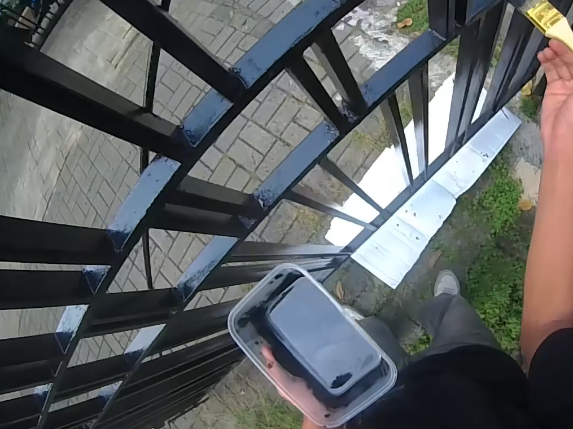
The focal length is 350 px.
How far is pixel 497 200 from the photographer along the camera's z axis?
47.68 inches

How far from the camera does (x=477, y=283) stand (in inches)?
48.27

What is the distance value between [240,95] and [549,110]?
13.33 inches

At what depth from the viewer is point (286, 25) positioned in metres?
0.28

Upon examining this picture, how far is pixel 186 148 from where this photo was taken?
292 millimetres

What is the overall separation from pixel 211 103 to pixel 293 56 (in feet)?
0.27

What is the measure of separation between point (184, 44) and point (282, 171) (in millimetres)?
286

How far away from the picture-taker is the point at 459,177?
1.27 m

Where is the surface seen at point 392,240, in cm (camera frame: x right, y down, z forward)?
(42.3, 10.7, 133.9)

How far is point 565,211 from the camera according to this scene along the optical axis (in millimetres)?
283

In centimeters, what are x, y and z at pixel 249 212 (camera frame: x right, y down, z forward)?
(-5.4, -0.2, 49.9)

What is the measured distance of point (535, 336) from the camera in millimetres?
307

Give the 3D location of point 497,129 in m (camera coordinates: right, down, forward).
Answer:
(0.854, -0.364, 1.209)

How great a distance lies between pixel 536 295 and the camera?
0.31m

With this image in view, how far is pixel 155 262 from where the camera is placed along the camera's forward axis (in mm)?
1897
